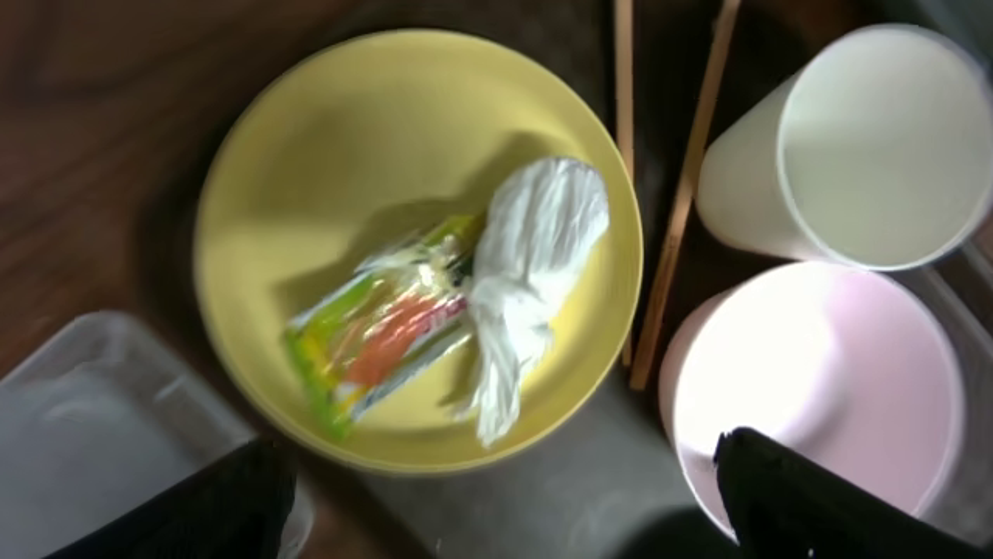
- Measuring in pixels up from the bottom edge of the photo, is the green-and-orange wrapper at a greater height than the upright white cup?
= no
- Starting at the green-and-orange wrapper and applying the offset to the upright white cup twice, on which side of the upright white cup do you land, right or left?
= right
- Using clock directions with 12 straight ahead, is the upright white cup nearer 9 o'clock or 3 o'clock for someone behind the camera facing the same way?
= 3 o'clock
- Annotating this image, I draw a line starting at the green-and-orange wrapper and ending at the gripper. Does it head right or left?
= right
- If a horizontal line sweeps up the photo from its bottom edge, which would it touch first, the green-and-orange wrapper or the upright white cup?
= the green-and-orange wrapper
